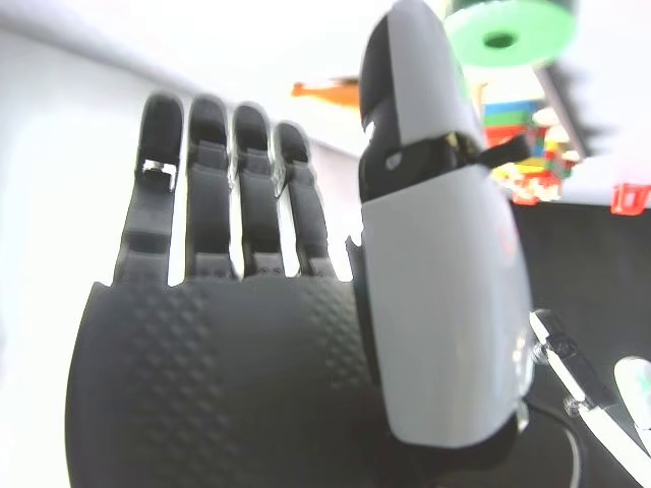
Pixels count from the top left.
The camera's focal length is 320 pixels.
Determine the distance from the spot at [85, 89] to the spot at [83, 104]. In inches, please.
0.4 in

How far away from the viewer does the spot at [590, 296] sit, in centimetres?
It's roughly 81.1 cm from the lens.

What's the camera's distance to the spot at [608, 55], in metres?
Roughly 0.157 m from the viewpoint.

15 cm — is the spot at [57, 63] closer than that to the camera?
no

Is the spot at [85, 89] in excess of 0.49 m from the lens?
no

